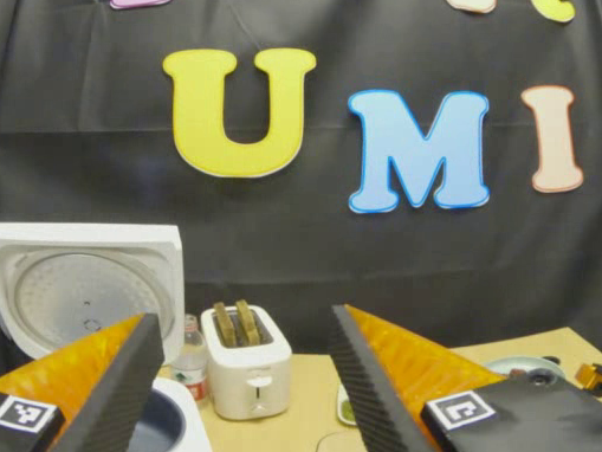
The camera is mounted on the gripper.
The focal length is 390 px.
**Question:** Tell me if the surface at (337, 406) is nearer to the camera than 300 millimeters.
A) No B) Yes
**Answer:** A)

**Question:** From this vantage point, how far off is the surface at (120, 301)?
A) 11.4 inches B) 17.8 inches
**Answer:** B)

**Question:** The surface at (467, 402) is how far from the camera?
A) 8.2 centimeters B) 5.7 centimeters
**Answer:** A)

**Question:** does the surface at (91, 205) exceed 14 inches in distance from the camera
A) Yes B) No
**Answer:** A)

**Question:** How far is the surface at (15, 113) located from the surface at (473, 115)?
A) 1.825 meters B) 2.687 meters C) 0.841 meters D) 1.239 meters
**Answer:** D)

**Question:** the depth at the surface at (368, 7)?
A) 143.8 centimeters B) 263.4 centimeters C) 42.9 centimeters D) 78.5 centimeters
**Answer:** D)

